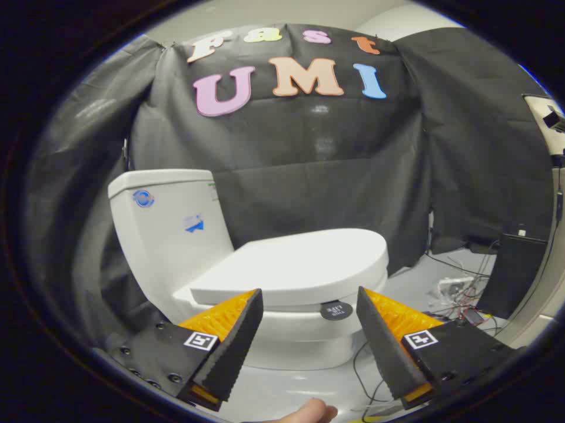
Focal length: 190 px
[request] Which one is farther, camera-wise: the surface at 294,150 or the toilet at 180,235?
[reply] The surface at 294,150
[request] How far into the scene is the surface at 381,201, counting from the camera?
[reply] 82.8 centimetres
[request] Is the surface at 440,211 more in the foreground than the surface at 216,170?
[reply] No
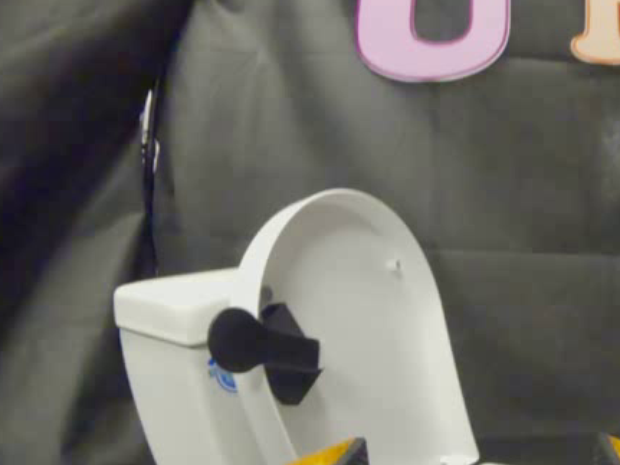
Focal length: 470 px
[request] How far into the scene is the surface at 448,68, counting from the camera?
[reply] 68.5 centimetres
